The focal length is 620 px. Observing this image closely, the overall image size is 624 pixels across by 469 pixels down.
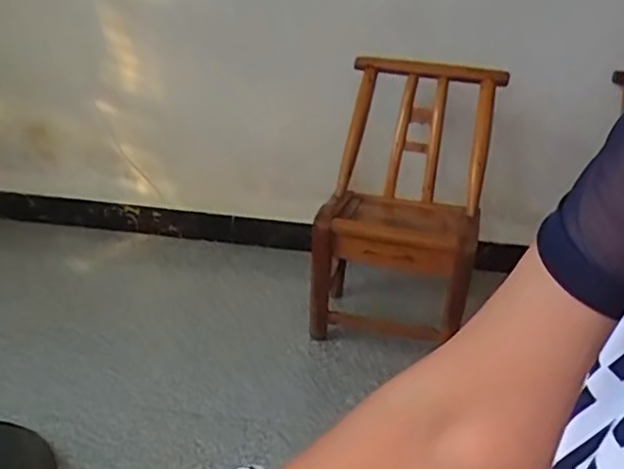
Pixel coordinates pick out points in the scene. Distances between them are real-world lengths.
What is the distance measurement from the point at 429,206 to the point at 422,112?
0.855 ft

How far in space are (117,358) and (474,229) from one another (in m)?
0.873

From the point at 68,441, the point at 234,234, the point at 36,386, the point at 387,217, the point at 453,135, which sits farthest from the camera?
the point at 234,234

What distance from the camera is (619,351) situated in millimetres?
229

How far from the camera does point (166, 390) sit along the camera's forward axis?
131.5cm

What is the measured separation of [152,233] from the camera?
2.021 m

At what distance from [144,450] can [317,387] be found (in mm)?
391

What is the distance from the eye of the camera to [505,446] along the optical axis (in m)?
0.297

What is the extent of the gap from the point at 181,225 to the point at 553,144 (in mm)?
1163

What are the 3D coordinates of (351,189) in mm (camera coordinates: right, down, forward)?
(105, -120, 1671)

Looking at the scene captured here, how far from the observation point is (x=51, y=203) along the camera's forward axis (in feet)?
6.335

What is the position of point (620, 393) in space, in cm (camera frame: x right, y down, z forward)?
(11.4, 5.9, 23.1)

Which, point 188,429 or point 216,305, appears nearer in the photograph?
point 188,429

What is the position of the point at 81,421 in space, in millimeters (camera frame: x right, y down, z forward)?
(-431, 350, 1169)

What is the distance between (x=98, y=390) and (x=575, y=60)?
147.8 centimetres

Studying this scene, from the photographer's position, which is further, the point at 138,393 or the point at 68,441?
the point at 138,393

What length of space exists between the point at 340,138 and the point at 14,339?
153.7 centimetres

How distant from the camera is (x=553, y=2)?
159.5cm

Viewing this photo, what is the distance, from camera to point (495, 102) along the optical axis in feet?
5.492

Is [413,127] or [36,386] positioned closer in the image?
[36,386]

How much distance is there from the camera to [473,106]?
1749 mm

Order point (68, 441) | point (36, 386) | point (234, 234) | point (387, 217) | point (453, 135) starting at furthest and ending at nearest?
1. point (234, 234)
2. point (453, 135)
3. point (387, 217)
4. point (36, 386)
5. point (68, 441)

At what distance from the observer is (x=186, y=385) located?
4.406 feet
